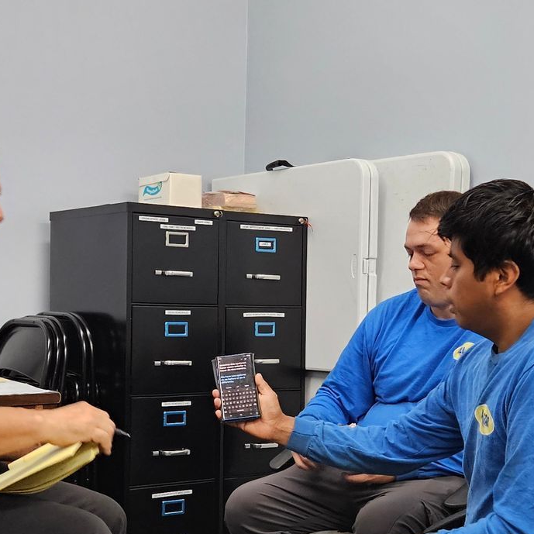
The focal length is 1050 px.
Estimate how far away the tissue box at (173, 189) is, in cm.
363.7
